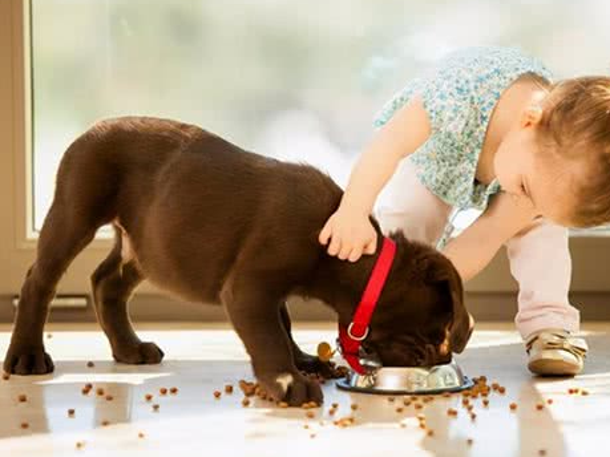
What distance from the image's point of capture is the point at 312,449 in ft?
12.1

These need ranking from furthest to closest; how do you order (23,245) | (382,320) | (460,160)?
(23,245) → (460,160) → (382,320)

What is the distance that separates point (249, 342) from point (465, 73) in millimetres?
1110

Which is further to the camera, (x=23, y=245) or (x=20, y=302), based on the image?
(x=23, y=245)

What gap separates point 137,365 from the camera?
546 centimetres

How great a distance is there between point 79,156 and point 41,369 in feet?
1.52

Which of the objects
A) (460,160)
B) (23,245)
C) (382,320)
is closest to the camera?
(382,320)

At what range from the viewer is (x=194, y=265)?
16.0ft

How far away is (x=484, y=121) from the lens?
5.37 m

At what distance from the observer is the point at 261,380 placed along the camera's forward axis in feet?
14.7

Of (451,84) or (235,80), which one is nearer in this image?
(451,84)

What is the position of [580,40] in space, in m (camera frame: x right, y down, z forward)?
(0.85, -0.58, 7.40)

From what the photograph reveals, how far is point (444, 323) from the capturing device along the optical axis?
4664 mm

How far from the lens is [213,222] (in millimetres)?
4832

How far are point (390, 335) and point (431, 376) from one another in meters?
0.12

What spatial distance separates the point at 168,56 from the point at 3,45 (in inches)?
20.6

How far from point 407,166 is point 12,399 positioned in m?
1.72

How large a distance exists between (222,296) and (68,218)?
578 millimetres

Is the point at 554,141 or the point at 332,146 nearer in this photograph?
the point at 554,141

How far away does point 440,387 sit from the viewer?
4.68m

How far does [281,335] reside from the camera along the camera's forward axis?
453 centimetres

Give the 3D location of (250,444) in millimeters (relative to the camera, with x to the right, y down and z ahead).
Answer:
(-85, 337, 3764)

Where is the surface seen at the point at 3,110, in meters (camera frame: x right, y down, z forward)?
(-0.90, -0.35, 7.18)
